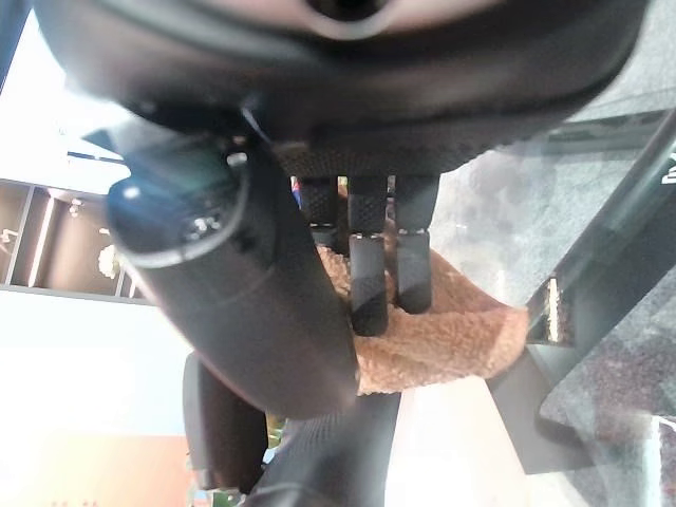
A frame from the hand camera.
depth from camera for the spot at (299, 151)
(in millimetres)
66 millimetres
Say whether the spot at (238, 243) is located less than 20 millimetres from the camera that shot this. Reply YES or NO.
NO
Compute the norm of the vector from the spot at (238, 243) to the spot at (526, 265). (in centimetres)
78.7 centimetres
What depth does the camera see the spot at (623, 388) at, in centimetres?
24.5 centimetres
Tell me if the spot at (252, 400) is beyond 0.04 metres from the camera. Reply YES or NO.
YES
